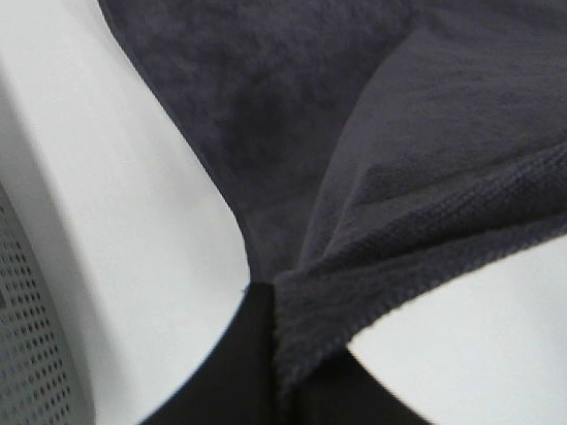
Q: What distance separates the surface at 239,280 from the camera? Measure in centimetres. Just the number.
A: 41.4
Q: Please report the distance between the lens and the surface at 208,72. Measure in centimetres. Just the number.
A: 42.6
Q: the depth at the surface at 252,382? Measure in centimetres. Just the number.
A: 7.8
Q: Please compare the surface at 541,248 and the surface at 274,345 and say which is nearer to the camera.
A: surface at 274,345
